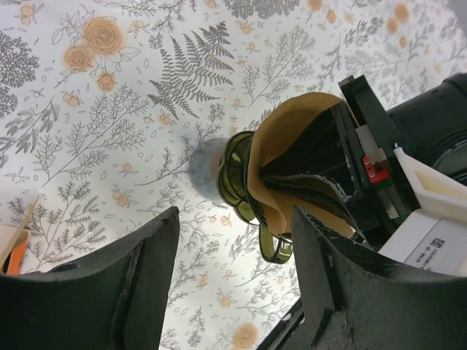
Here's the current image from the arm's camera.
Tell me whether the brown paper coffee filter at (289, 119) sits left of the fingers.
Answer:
no
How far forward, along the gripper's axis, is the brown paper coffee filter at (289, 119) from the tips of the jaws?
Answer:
Roughly 0.08m.
